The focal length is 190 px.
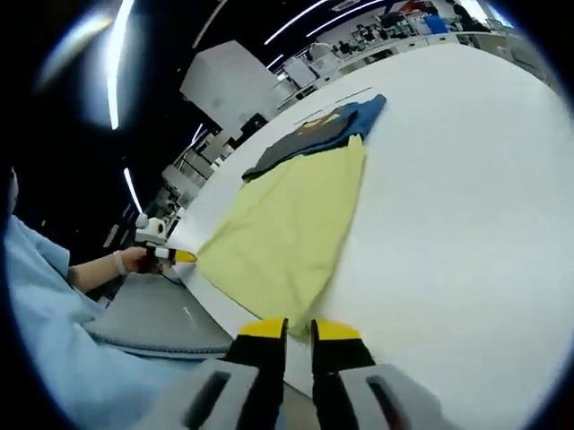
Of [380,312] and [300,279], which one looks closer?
[380,312]

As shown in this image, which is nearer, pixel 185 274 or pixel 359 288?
pixel 359 288

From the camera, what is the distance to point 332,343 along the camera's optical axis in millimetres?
78

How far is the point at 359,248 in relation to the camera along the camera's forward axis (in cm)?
13.6

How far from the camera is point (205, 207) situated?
0.746m

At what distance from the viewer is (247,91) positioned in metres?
2.411

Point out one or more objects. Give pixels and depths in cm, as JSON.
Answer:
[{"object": "yellow garment", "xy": [287, 224], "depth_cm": 22.1}]

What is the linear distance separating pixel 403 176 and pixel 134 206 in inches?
258.29

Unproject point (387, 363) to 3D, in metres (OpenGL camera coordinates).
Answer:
(0.049, -0.072, -0.074)

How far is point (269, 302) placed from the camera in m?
0.162

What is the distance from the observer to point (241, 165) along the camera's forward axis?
0.754m

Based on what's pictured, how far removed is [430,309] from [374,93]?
44.5 cm

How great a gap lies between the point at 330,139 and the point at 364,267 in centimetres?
23.1

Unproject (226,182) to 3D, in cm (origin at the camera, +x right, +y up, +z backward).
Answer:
(-29.6, 19.9, -74.3)

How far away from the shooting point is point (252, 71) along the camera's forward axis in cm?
240.1

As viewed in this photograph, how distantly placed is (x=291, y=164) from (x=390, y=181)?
22.2 cm

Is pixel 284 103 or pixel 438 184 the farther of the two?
pixel 284 103

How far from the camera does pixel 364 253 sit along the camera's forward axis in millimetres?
130
